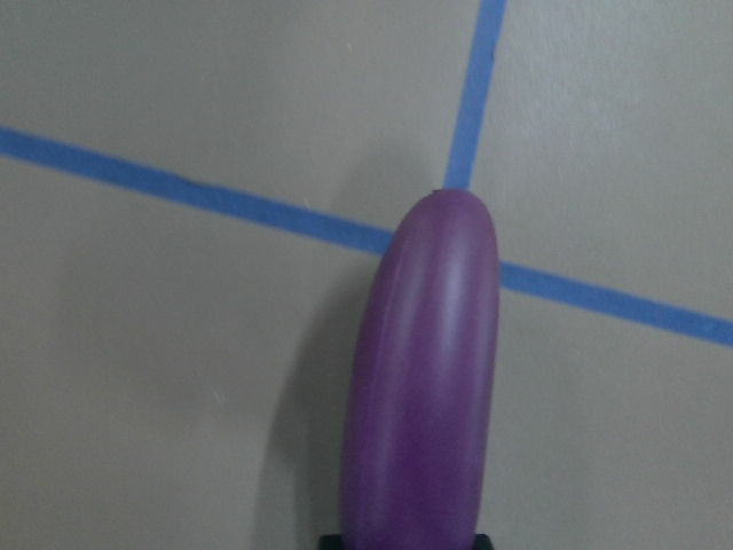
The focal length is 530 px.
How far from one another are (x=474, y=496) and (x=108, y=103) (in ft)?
0.59

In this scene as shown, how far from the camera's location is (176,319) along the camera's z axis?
0.628 ft

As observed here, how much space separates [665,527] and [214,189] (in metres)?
0.21

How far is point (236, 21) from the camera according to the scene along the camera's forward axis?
0.19m

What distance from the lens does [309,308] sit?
0.637 feet

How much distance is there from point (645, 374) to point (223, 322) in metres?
0.16

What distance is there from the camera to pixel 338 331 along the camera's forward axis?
195mm

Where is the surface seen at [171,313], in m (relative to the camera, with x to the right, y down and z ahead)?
(-0.070, 0.013, 0.191)

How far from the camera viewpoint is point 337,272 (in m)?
0.20

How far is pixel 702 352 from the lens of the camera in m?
0.20

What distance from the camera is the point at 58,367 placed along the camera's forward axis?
0.616 feet

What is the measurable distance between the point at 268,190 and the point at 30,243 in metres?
0.09

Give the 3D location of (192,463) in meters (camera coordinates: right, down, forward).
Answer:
(-0.062, 0.067, 0.190)

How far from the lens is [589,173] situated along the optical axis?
0.661ft

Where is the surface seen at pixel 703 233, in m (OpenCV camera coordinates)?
(0.130, -0.017, 0.204)

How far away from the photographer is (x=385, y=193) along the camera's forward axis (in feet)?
0.64

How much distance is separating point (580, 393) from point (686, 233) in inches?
2.92

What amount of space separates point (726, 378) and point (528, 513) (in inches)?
3.63
